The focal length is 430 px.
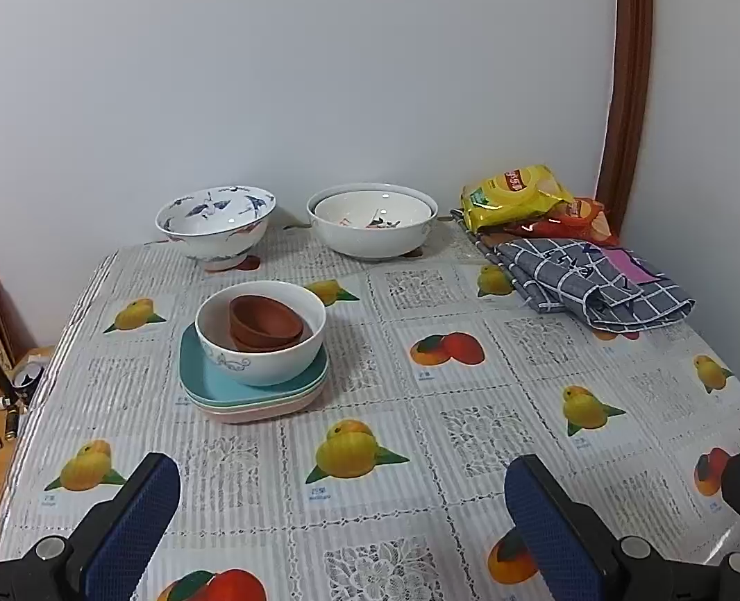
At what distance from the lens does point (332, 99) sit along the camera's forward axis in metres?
0.634

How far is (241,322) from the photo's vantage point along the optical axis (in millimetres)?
371

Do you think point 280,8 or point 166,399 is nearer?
point 166,399

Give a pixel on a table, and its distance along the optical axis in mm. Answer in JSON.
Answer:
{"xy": [371, 553], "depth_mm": 269}

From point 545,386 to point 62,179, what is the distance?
0.787 metres

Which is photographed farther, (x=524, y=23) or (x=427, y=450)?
(x=524, y=23)

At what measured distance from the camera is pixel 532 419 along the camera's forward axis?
381 mm

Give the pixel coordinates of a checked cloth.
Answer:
[593, 282]

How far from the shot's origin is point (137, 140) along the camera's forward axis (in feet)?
1.920

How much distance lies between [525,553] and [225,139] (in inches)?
26.53

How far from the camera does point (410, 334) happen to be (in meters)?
0.483

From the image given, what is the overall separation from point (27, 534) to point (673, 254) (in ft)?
3.368

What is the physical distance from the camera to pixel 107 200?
61.7 centimetres

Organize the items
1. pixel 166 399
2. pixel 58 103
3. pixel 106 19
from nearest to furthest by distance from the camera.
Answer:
1. pixel 166 399
2. pixel 106 19
3. pixel 58 103

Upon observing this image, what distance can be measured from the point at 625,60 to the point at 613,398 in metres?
0.671

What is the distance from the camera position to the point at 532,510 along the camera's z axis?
93 millimetres

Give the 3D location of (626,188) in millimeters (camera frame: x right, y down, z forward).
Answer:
(540, -246, 763)

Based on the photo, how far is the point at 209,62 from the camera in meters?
0.554

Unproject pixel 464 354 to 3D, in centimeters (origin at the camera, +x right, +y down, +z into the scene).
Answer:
(10.4, 5.8, 45.7)
